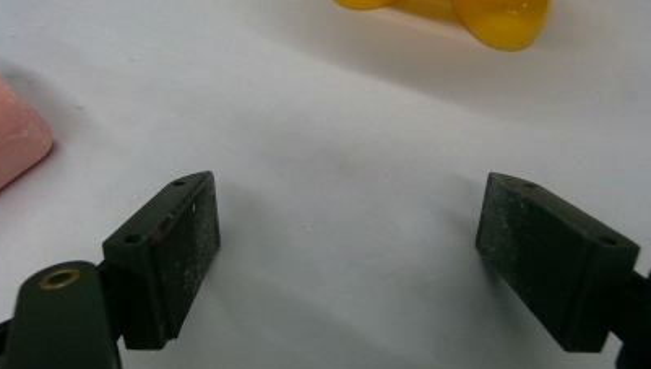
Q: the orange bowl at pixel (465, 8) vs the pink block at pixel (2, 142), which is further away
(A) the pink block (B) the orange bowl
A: (B)
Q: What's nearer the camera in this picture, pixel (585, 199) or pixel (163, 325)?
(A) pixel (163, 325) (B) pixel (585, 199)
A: (A)
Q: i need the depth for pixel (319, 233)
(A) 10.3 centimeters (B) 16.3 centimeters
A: (A)
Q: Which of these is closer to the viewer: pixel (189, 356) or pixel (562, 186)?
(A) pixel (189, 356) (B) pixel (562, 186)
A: (A)
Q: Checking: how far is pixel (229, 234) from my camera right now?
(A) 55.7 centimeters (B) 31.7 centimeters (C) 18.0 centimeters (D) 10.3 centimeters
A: (D)
